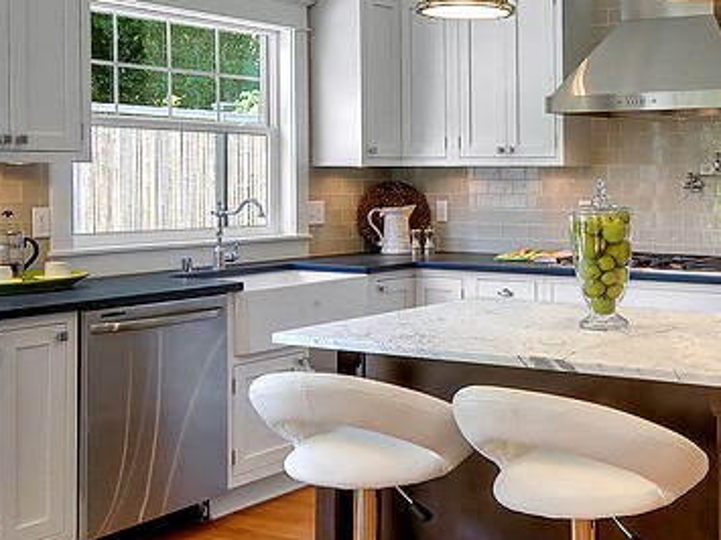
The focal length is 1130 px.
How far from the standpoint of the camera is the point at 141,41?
16.7ft

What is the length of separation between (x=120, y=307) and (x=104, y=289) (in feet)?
0.73

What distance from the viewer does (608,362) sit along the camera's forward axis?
2.52 m

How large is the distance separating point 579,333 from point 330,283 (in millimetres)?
2265

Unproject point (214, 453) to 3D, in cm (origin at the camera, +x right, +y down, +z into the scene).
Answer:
(-56, 71, 456)

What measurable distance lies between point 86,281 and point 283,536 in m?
1.25

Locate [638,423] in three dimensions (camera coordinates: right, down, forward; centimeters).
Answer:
(55, 31, 222)

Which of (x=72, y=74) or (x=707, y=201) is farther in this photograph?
(x=707, y=201)

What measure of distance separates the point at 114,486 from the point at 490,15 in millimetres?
2141

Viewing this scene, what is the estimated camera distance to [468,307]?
3.52 metres

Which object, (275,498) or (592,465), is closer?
(592,465)

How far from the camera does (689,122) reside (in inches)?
210

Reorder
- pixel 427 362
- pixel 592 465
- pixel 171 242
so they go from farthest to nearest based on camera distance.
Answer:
pixel 171 242 > pixel 427 362 > pixel 592 465

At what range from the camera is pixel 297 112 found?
226 inches

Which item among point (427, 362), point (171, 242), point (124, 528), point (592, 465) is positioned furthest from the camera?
point (171, 242)

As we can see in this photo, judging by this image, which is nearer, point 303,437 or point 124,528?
point 303,437

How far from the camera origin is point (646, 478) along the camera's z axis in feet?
7.39

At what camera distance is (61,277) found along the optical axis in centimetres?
439

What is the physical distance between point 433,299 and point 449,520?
245 cm

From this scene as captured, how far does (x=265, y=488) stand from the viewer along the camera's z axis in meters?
4.98

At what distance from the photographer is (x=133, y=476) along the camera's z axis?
4244 millimetres

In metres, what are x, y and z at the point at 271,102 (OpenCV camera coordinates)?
(-0.44, -0.84, 5.74)

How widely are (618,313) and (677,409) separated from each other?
20.1 inches
